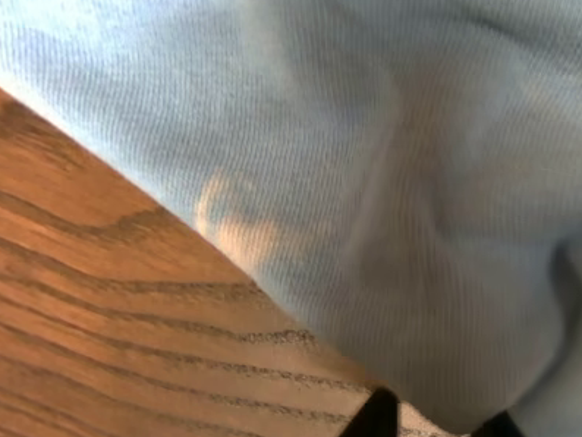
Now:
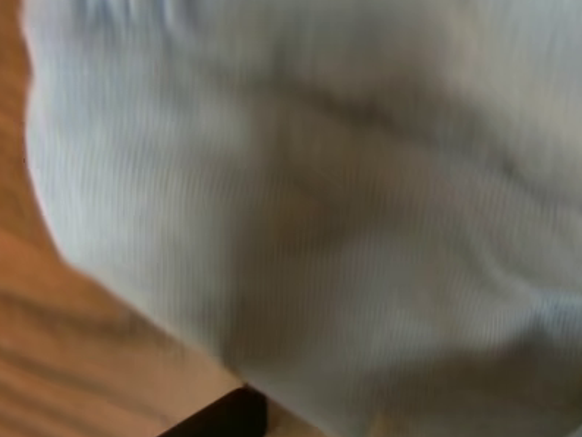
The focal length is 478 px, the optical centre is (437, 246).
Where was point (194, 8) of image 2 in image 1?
out of view
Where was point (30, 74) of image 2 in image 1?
out of view
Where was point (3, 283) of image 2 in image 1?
out of view
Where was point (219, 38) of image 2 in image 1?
out of view
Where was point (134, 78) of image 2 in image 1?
out of view
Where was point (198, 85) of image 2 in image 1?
out of view
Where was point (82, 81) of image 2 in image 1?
out of view
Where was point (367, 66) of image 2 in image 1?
out of view
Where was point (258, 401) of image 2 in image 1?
on the gripper
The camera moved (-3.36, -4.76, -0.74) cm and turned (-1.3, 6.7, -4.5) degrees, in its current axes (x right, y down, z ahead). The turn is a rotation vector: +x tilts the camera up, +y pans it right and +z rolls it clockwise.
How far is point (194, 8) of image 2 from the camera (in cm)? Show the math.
Match in image 1: out of view, so can't triangulate
Depth ≈ 7.4 cm
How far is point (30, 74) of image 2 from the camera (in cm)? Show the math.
Match in image 1: out of view, so can't triangulate
Depth ≈ 7.7 cm
